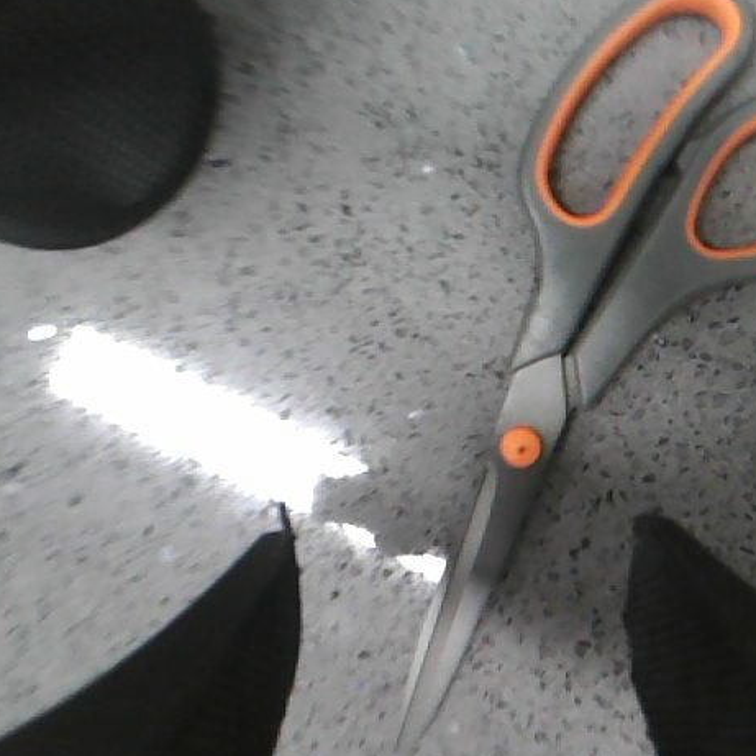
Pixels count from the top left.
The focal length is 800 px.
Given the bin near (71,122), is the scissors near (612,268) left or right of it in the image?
right
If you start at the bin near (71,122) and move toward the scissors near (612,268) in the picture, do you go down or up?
down
